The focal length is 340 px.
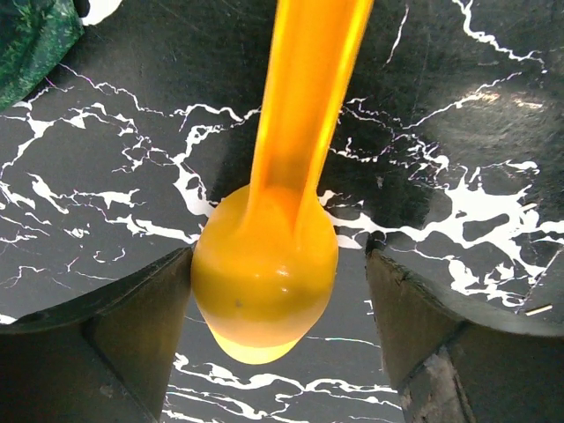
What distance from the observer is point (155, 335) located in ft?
0.349

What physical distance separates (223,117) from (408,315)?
92mm

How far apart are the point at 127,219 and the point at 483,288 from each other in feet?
0.549

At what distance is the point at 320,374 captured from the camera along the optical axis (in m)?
0.208

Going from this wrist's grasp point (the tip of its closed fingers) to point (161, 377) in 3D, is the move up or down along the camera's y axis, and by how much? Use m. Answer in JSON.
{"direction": "down", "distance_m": 0.035}

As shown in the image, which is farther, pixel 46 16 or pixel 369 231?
pixel 369 231

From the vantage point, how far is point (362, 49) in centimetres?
10.7

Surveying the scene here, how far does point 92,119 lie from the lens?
13.8 centimetres

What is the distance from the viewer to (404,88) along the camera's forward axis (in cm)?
11.1

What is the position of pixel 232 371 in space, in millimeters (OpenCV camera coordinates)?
(-33, 103, 224)

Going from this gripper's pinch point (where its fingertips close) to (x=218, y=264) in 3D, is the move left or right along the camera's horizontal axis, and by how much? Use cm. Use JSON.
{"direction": "left", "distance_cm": 2.1}

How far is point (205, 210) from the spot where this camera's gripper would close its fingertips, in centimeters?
3.9

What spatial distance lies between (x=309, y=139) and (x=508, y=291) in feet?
0.374

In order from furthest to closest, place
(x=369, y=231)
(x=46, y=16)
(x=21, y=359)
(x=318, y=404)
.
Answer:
1. (x=318, y=404)
2. (x=369, y=231)
3. (x=46, y=16)
4. (x=21, y=359)

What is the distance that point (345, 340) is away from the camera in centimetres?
18.7

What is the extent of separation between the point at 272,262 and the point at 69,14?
0.350 ft

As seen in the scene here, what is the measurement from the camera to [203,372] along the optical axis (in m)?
0.231

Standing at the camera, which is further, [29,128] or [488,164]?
[29,128]

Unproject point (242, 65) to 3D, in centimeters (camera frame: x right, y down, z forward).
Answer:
(-1.4, -5.1, 11.6)

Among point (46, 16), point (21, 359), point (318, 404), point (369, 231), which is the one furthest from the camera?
point (318, 404)

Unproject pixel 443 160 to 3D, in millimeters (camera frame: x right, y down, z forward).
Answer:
(57, -19, 122)

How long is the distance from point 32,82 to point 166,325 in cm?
10.0

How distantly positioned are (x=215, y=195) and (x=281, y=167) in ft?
0.141

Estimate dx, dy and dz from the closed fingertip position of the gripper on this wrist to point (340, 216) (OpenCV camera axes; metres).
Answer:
(0.026, -0.019, -0.006)

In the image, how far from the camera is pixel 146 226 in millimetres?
166

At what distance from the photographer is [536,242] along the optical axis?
134mm
